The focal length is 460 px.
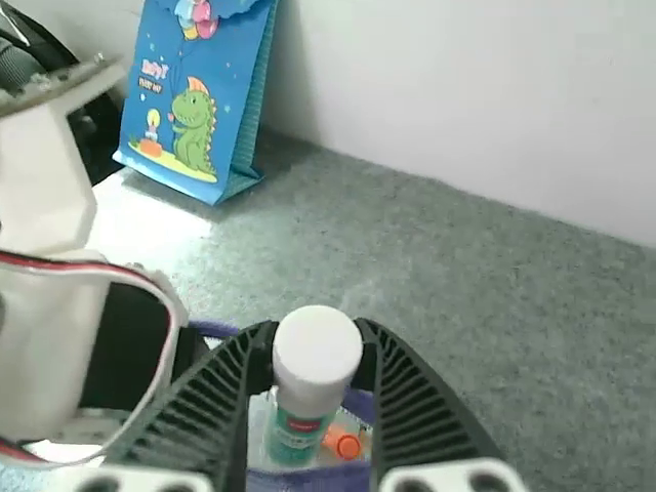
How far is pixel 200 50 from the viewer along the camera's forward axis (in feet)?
1.800

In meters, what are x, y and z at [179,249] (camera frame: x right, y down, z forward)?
(-0.172, 0.003, 0.507)

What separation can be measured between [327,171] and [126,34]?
0.390 metres

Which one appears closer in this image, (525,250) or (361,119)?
(525,250)

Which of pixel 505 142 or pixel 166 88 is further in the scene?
pixel 166 88

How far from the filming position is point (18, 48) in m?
0.745

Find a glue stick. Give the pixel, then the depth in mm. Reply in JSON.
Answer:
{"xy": [313, 359], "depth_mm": 111}

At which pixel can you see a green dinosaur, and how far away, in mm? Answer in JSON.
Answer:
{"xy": [196, 103], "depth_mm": 570}

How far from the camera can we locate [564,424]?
1.018 feet

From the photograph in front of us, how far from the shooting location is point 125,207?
0.582m

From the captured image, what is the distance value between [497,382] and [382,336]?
0.255m

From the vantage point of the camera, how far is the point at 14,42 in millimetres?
747

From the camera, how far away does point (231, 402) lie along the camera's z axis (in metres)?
0.094

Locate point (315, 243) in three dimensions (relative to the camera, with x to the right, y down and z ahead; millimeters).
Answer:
(-23, -3, 479)

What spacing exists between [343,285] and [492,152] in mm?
198

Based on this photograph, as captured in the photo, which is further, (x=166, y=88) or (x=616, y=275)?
(x=166, y=88)

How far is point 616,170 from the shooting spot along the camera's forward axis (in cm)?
39.3

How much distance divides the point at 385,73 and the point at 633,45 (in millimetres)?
221

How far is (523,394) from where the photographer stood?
330mm
